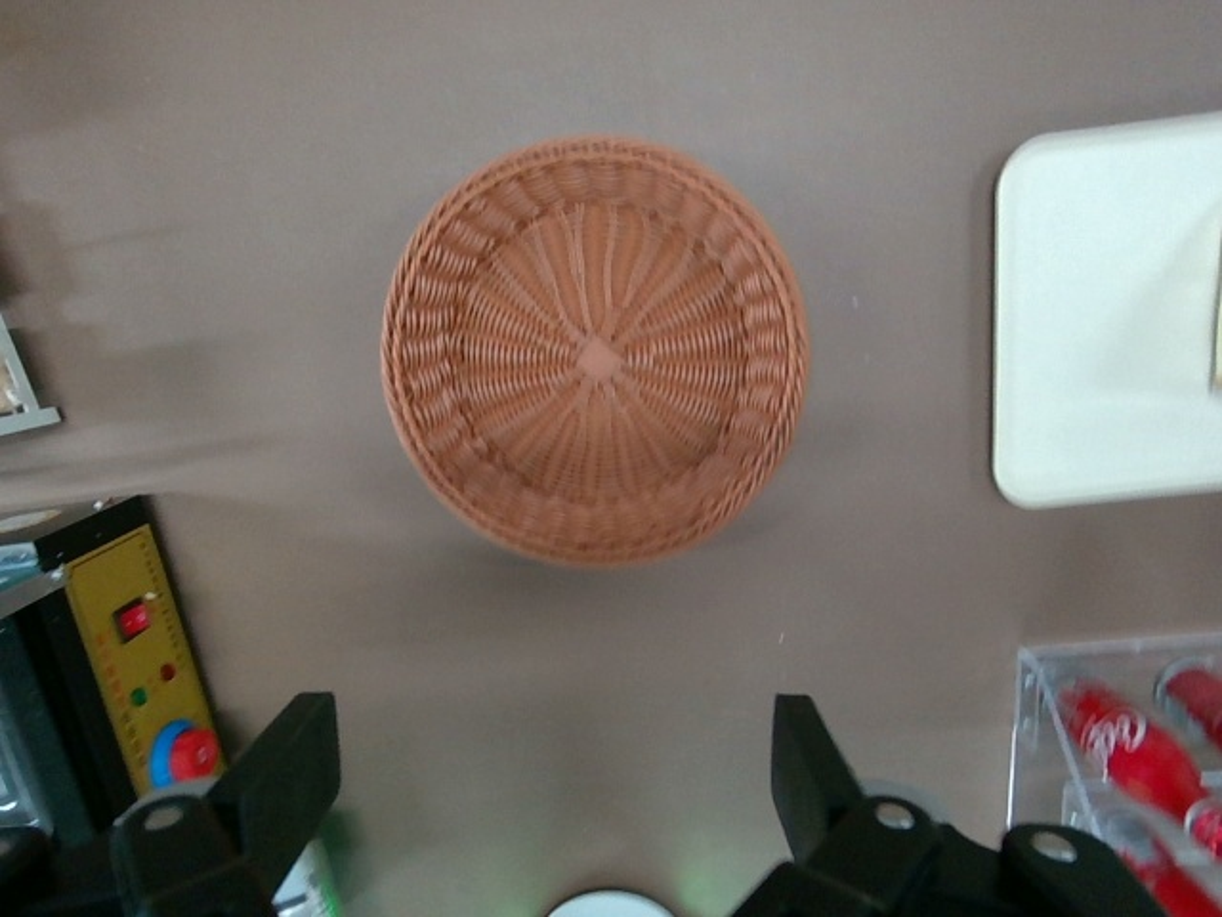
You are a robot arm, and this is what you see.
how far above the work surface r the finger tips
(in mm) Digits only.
420
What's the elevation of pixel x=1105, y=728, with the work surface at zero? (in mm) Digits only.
74
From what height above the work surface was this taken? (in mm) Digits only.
565
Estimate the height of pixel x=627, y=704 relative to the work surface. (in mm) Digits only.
0
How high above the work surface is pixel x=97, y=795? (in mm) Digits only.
132
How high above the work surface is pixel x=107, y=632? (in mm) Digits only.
87
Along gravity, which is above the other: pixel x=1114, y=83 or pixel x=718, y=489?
pixel x=718, y=489
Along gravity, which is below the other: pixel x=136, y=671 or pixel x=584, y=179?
pixel x=584, y=179
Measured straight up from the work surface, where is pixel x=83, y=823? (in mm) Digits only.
147
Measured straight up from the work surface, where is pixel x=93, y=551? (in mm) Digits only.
77
